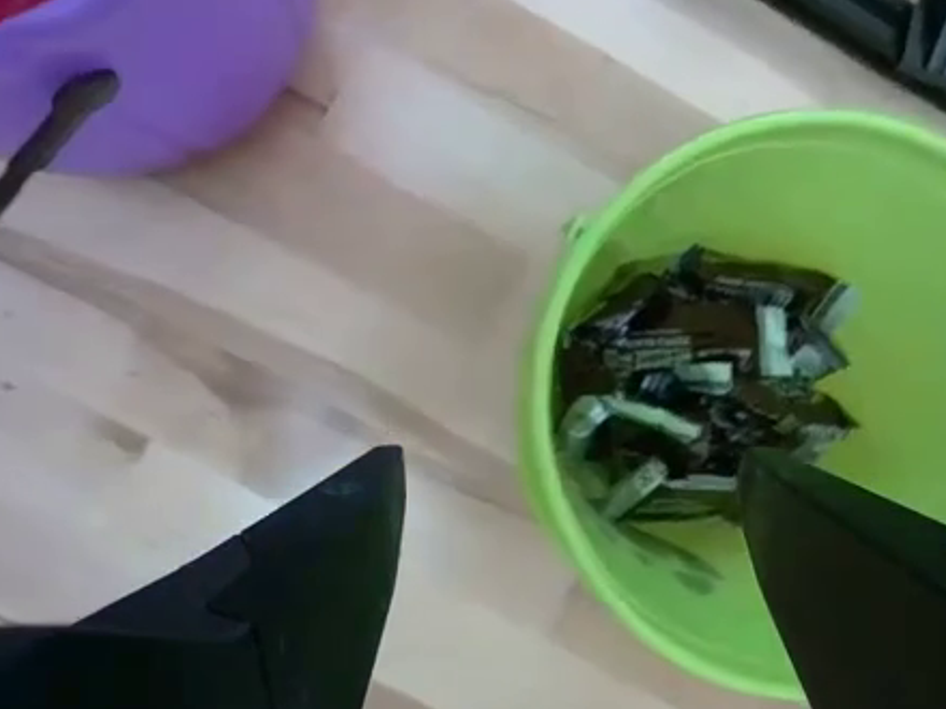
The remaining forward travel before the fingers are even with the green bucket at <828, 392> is one hundred fifty-five millimetres.
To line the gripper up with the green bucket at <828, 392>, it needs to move one hundred eight millimetres to the right.
